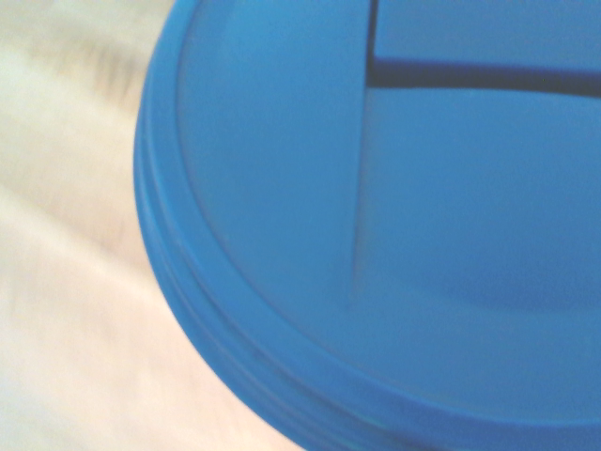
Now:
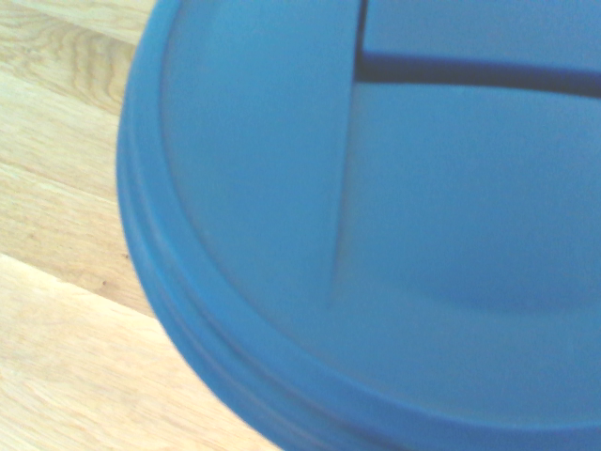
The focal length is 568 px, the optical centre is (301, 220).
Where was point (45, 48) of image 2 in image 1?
[82, 38]
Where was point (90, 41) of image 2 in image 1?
[118, 38]
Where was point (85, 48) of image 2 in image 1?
[114, 43]
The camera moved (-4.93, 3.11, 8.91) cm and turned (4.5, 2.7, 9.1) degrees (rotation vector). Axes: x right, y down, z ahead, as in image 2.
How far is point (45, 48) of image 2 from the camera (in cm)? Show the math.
Match in image 1: (82, 38)
Lens distortion: small
Corrected for the turn = (82, 38) rotated by (-4.5, -2.7, -9.1) degrees = (33, 121)
Parallax in y = 121 − 48 = 73 px
Pixels from centre = 121 − 220 = -99 px
Depth = (focal length × move down − pixels from centre × move ahead) / parallax = (568 × 3.11 − (-99) × 8.91) / 73 = (1766.48 − (-882.09)) / 73 = 2648.57 / 73 = 36.3 cm
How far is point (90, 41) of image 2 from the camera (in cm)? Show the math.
Match in image 1: (118, 38)
Lens distortion: small
Corrected for the turn = (118, 38) rotated by (-4.5, -2.7, -9.1) degrees = (69, 116)
Parallax in y = 116 − 41 = 75 px
Pixels from centre = 116 − 220 = -104 px
Depth = (focal length × move down − pixels from centre × move ahead) / parallax = (568 × 3.11 − (-104) × 8.91) / 75 = (1766.48 − (-926.64)) / 75 = 2693.12 / 75 = 35.9 cm
